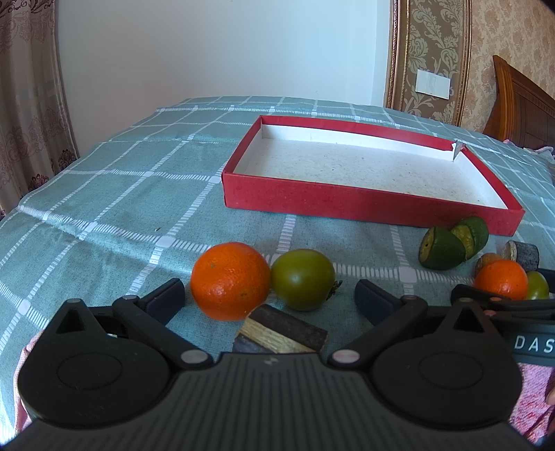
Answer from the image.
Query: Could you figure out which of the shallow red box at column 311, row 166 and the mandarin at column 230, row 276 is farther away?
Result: The shallow red box sits farther back.
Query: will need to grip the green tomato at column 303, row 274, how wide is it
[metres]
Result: 0.034 metres
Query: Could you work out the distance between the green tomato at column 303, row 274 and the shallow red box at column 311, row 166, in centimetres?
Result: The distance is about 18.0 centimetres.
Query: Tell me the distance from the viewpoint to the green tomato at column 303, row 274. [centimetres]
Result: Roughly 12.9 centimetres from the viewpoint.
